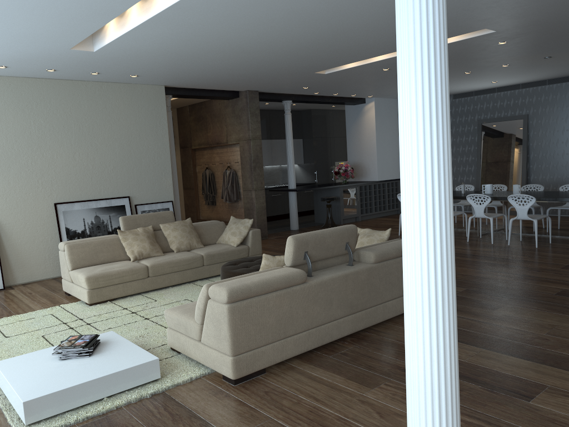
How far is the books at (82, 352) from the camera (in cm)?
381.1
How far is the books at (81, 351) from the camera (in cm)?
380.6
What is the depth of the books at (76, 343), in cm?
380.4
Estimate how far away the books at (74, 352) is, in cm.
380.8
